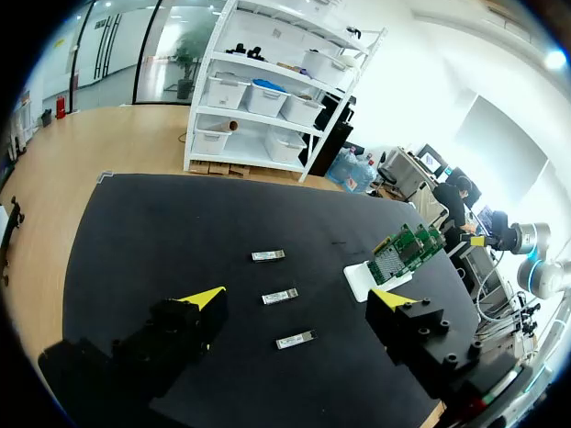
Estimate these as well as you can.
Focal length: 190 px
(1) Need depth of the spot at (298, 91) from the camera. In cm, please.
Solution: 163.4
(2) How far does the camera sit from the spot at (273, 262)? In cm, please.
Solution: 32.1
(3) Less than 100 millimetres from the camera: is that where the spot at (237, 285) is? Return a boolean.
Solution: false
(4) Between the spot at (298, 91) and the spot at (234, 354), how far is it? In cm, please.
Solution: 201.2
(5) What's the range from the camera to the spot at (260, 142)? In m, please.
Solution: 1.857
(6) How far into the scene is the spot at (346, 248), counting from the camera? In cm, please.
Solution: 41.6
